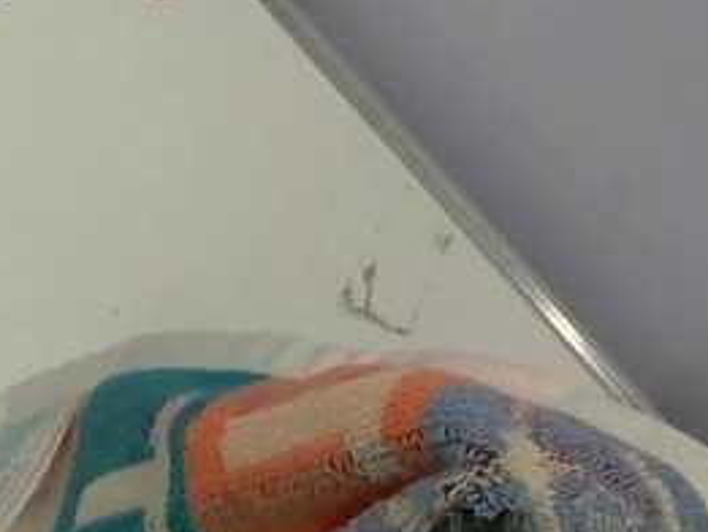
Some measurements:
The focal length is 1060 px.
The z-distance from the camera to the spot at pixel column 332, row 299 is 598 millimeters.
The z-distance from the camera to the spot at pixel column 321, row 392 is 169 millimeters.
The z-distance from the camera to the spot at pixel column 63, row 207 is 574 millimeters.
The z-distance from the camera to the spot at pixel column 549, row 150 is 665 millimeters.
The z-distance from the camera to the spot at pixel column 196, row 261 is 582 millimeters.
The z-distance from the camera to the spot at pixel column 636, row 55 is 590 millimeters.
